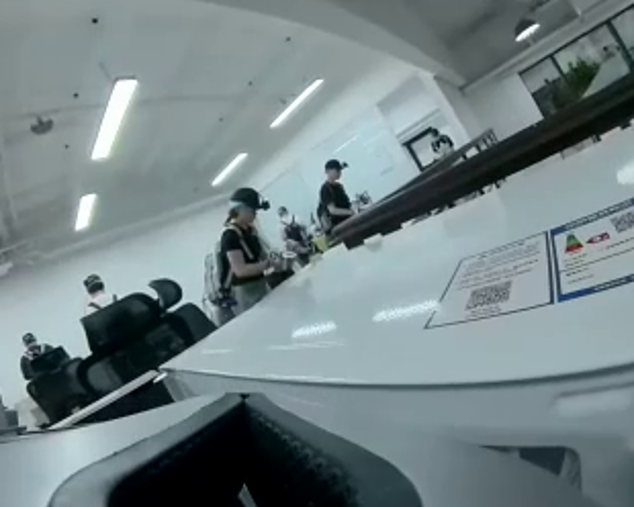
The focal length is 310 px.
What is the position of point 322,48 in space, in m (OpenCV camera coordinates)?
(0.173, -2.939, 3.962)

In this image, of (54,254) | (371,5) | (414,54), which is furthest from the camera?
(54,254)

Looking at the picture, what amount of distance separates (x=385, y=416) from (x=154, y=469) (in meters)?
0.077

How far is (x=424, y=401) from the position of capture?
0.086 m

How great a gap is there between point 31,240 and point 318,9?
4879 millimetres

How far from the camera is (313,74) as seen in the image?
440.2cm

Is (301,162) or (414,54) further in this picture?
(301,162)

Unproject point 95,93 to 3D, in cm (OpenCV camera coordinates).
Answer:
(-233.4, -176.1, 253.6)

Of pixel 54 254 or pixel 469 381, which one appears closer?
pixel 469 381

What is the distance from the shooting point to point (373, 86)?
4.530 meters

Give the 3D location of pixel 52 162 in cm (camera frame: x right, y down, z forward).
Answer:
(-326.0, -114.3, 287.5)

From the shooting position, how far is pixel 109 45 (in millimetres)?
2171

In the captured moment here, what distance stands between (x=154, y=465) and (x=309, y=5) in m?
2.059

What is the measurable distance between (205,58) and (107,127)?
5.012ft

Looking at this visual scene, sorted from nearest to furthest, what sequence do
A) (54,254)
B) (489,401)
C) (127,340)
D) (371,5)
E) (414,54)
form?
(489,401), (127,340), (371,5), (414,54), (54,254)

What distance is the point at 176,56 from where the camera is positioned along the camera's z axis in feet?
9.193

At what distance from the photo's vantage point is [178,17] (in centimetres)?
237.9

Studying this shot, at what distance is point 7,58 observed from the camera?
149.9 cm

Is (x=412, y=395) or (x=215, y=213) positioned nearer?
(x=412, y=395)

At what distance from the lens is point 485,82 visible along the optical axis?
182.51 inches

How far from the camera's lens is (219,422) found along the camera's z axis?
86 mm

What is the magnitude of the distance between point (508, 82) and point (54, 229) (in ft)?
25.471

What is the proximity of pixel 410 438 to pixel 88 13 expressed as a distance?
3310 mm
